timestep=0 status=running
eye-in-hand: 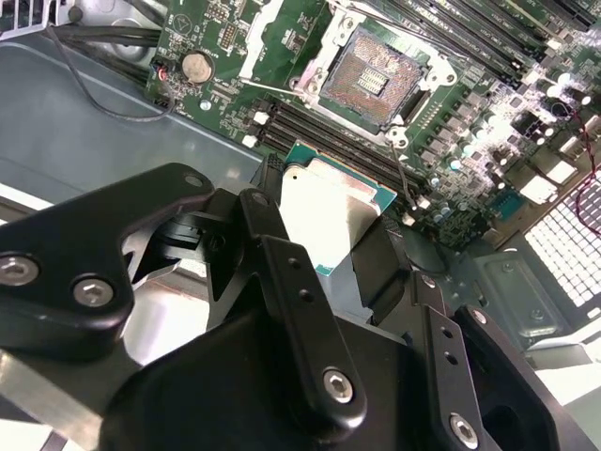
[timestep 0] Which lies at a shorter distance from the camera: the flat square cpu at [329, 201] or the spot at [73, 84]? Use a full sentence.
Depth-wise, of the flat square cpu at [329, 201] and the spot at [73, 84], the nearer is the flat square cpu at [329, 201].
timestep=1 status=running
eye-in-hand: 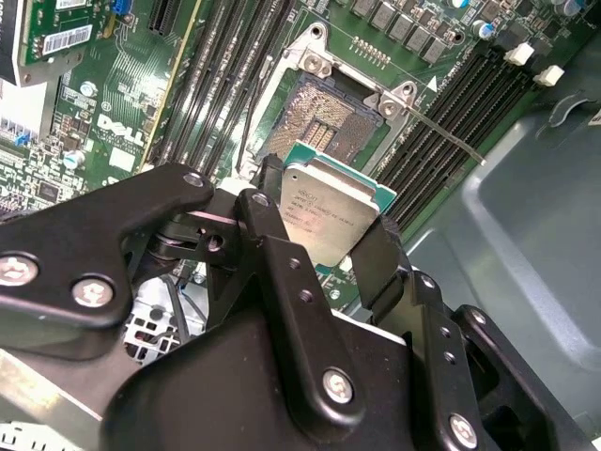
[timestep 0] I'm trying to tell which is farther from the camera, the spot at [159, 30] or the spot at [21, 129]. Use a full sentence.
Between the spot at [159, 30] and the spot at [21, 129], the one lying at greater depth is the spot at [159, 30].
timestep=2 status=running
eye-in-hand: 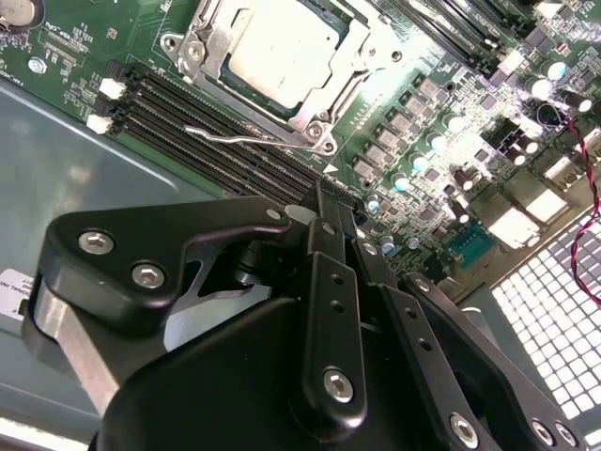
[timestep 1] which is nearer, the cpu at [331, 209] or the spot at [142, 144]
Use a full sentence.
Of the cpu at [331, 209] and the spot at [142, 144], nearest the camera position is the cpu at [331, 209].
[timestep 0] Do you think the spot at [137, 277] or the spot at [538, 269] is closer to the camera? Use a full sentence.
Between the spot at [137, 277] and the spot at [538, 269], the lens is nearest to the spot at [137, 277].
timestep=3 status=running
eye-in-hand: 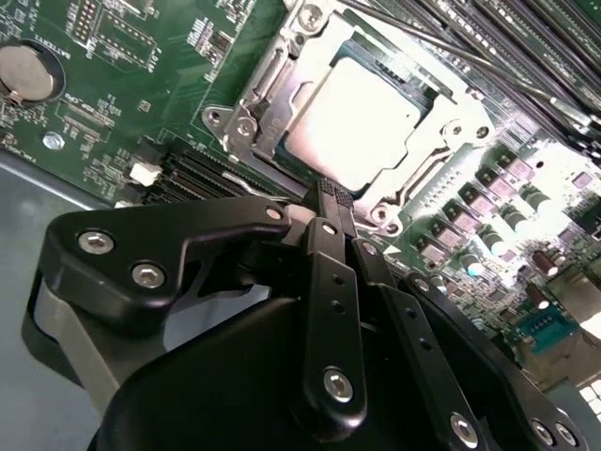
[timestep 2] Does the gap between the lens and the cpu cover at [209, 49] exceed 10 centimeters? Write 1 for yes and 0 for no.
1
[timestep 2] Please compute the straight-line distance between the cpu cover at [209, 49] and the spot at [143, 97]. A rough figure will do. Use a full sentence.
The distance from the cpu cover at [209, 49] to the spot at [143, 97] is 4 centimeters.
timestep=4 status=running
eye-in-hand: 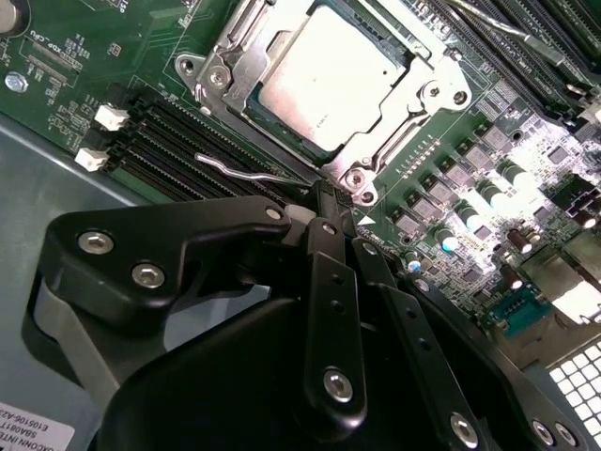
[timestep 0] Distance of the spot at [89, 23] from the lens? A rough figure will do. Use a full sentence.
From the lens, the spot at [89, 23] is about 26 centimeters away.
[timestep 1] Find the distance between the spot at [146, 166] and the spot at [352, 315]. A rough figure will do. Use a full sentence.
The distance from the spot at [146, 166] to the spot at [352, 315] is 18 centimeters.
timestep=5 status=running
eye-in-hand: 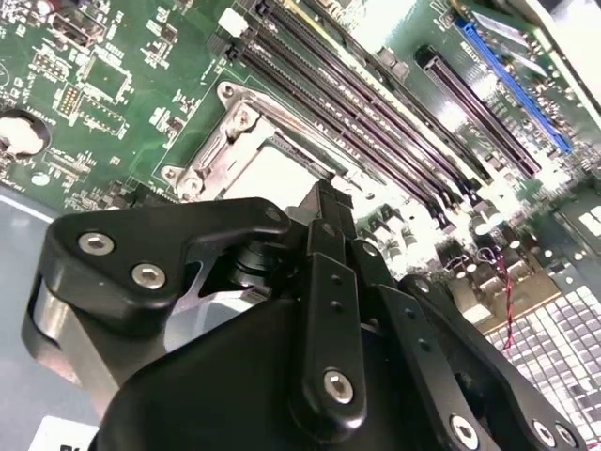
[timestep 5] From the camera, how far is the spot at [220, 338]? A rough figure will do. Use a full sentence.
Seen from the camera, the spot at [220, 338] lies at a depth of 7 centimeters.
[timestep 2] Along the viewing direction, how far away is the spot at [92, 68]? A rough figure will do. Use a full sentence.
The spot at [92, 68] sits 18 centimeters from the camera.
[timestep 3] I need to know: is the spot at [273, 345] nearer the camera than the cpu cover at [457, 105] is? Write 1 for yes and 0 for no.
1
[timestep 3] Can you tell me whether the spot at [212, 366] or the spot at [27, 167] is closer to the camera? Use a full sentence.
Between the spot at [212, 366] and the spot at [27, 167], the one closer to the camera is the spot at [212, 366].
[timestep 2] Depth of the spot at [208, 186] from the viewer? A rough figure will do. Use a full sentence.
The spot at [208, 186] has a depth from the camera of 22 centimeters.
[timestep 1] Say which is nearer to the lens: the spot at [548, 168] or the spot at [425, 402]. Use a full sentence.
Comparing how far the spot at [548, 168] and the spot at [425, 402] are from the camera, the nearer is the spot at [425, 402].
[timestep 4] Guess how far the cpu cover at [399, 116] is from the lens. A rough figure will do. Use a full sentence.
The range from the camera to the cpu cover at [399, 116] is 15 centimeters.
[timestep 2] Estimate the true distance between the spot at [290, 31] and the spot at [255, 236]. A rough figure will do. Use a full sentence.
Measured point to point, the spot at [290, 31] and the spot at [255, 236] are 11 centimeters apart.
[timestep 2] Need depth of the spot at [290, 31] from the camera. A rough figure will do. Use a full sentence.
From the look of it, the spot at [290, 31] is 17 centimeters from the camera.
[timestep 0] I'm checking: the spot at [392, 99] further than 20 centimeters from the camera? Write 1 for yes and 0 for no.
1
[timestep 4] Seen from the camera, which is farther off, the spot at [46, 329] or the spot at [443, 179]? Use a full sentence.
Of the spot at [46, 329] and the spot at [443, 179], the one sitting further away is the spot at [443, 179].
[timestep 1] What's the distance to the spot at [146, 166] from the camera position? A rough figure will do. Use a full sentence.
From where the picture was taken, the spot at [146, 166] is about 21 centimeters away.
